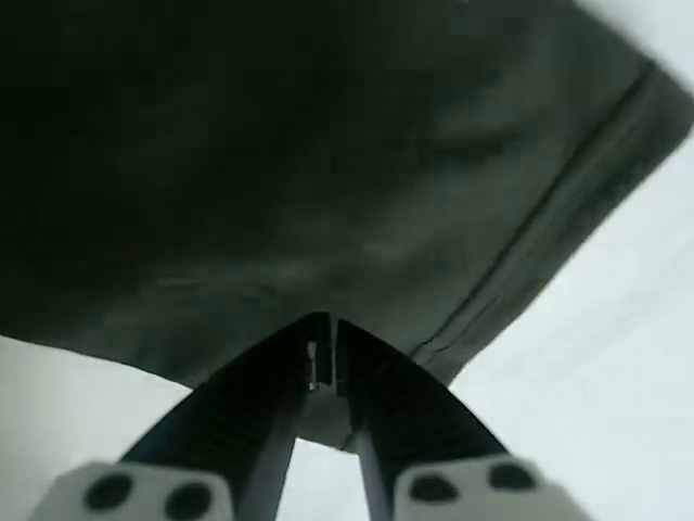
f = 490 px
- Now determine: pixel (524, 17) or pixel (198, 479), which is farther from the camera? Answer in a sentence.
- Given pixel (524, 17) and pixel (198, 479), the farther one from the lens is pixel (524, 17).
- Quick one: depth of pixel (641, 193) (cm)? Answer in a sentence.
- Pixel (641, 193) appears at a camera distance of 15.2 cm.
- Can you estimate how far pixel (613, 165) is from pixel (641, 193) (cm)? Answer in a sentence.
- The direct distance between pixel (641, 193) and pixel (613, 165) works out to 1.6 cm.
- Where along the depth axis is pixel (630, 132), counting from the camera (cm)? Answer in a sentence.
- From where the picture was taken, pixel (630, 132) is about 14.1 cm away.
